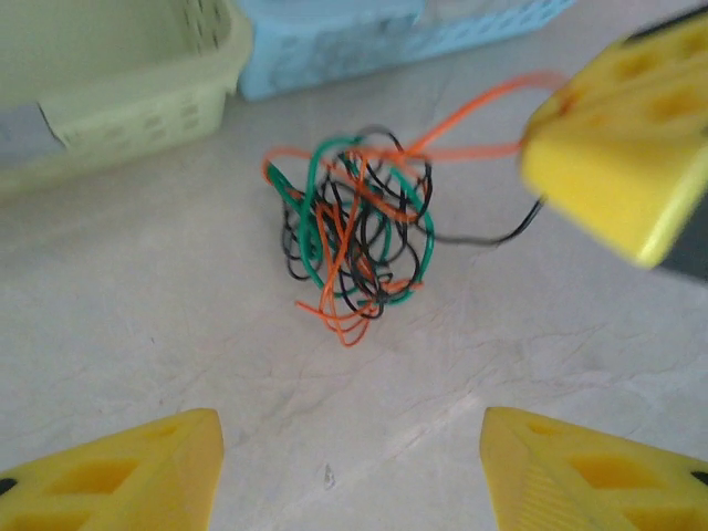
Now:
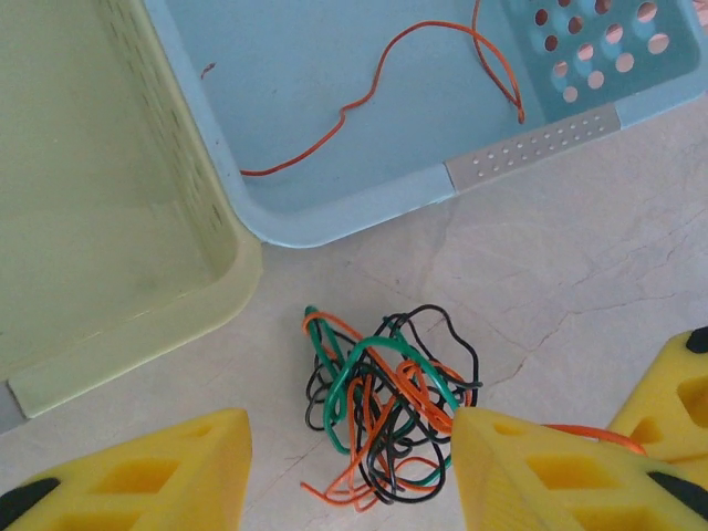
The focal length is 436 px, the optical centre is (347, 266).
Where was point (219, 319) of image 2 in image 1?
[212, 82]
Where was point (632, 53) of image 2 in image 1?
out of view
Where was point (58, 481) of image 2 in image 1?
on the gripper
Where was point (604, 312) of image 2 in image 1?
hidden
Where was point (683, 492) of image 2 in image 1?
on the gripper
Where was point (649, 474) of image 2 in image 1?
on the gripper
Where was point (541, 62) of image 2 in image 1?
out of view
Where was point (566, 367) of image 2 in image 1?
[547, 249]
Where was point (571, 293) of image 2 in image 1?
hidden
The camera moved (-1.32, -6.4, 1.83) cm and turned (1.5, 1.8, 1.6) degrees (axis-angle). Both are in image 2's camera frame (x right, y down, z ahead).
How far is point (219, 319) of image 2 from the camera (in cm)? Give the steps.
Match in image 1: (212, 82)
Lens distortion: small
With the camera's turn undone = (212, 82) rotated by (-1.5, -1.8, -1.6) degrees = (193, 97)
Disparity in y = 97 - 319 = -222 px
Pixels from centre = 97 - 266 = -169 px
Depth = (focal length * move down - pixels from centre * move ahead) / disparity = (436 * (-6.4) - (-169) * 1.83) / (-222) = (-2790.4 - (-309.27)) / (-222) = -2481.13 / (-222) = 11.2 cm
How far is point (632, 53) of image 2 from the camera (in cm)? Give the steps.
Match in image 1: out of view, so can't triangulate
Depth ≈ 20.1 cm
